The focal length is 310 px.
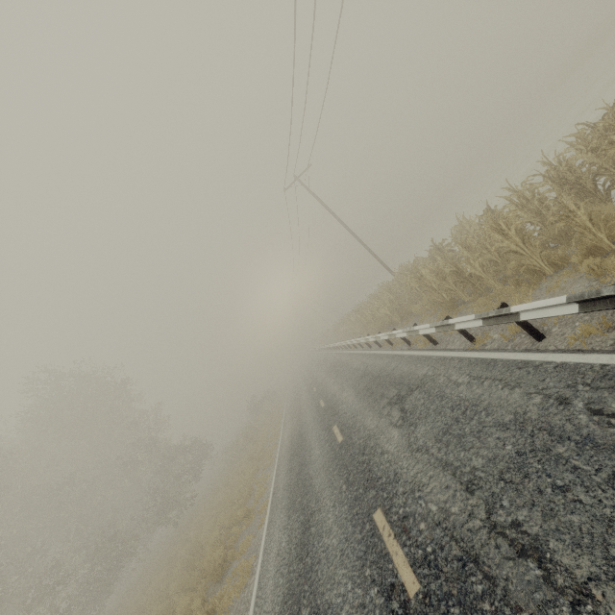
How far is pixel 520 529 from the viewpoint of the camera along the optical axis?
10.1ft

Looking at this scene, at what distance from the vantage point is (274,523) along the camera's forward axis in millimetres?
9188

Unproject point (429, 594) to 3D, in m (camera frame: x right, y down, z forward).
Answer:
(1.33, 3.13, 3.36)

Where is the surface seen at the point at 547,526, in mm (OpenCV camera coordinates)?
(2264, 2065, 2904)

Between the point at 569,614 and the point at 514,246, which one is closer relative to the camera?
the point at 569,614

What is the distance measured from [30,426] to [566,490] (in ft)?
110

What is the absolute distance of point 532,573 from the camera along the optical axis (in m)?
2.71

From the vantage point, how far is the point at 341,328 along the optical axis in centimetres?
3183

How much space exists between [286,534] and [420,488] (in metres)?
4.76

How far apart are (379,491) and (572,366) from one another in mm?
3728

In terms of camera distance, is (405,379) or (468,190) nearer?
(405,379)

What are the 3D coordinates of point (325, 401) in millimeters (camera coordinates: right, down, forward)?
(904, 4766, 15641)

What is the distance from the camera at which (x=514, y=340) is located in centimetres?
609

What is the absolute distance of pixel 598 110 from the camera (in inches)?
643

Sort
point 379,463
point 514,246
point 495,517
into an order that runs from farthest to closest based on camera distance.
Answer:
1. point 514,246
2. point 379,463
3. point 495,517

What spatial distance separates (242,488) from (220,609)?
8.69 metres

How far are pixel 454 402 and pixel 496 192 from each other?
25742 millimetres

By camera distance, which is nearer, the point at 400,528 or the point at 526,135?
the point at 400,528

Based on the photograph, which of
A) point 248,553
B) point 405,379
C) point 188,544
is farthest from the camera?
point 188,544
